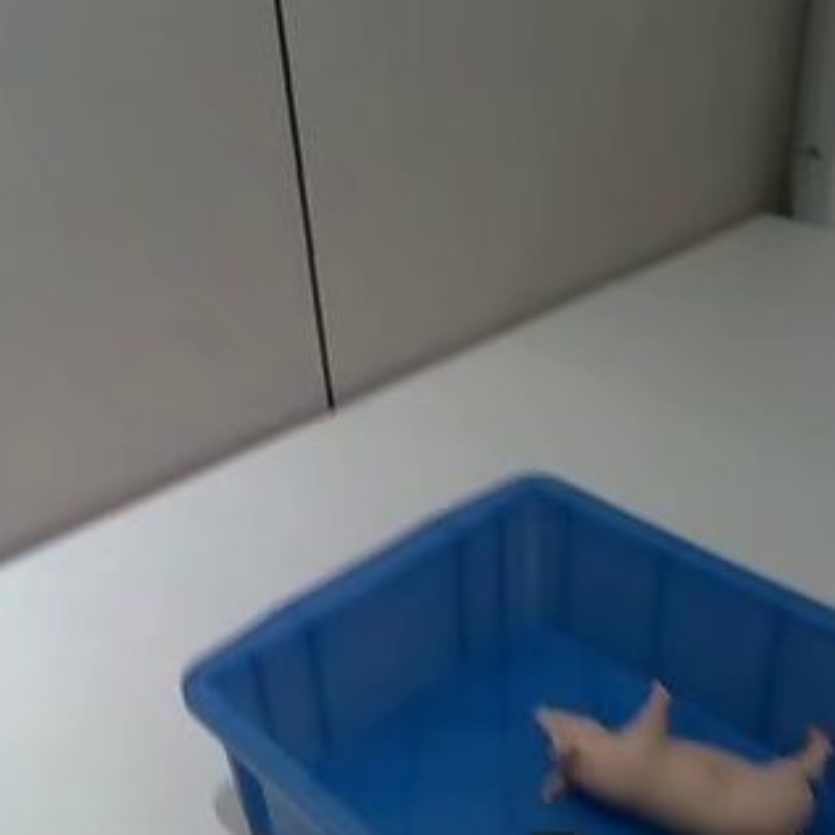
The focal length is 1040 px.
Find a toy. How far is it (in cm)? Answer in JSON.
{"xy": [709, 794], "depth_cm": 33.3}
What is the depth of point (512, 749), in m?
0.394
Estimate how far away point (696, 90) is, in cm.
72.2
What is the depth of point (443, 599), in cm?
41.0
